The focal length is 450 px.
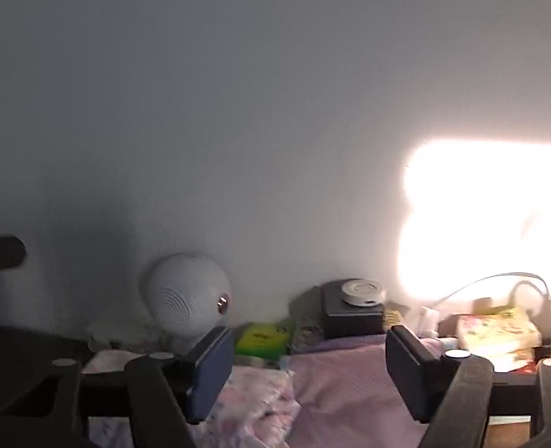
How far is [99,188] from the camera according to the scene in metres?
0.48

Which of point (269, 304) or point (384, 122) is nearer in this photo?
point (384, 122)

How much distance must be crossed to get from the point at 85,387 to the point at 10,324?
61.2 cm

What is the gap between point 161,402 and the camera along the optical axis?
7.7cm

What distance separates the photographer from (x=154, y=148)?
1.497 feet

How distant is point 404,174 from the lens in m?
0.41

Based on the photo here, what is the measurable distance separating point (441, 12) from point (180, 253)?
14.20 inches

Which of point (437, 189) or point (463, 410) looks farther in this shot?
point (437, 189)

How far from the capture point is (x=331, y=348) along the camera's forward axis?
0.38 meters

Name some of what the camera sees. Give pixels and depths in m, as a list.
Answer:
- wall (251,32): 0.400 m

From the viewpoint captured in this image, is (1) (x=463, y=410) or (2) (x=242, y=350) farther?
(2) (x=242, y=350)

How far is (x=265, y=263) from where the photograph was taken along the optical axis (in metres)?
0.47

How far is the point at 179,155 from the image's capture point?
17.82 inches

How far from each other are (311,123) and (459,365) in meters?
0.35

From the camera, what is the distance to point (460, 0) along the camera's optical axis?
0.35 metres

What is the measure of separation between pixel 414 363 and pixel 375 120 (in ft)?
1.09

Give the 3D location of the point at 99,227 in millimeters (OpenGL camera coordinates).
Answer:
(-206, -3, -497)

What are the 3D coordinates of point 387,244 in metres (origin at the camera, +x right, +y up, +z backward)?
(0.112, -0.021, -0.438)
